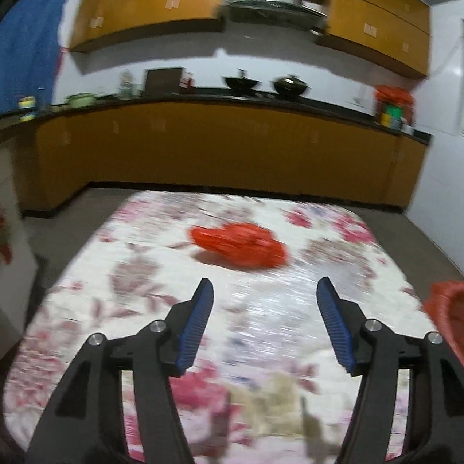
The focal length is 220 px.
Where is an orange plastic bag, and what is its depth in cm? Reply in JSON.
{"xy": [249, 245], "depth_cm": 30.6}
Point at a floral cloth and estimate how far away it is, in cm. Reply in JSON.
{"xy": [278, 400], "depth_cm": 15.9}
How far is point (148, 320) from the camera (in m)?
0.213
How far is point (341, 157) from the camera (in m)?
1.649
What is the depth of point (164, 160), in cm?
155.7
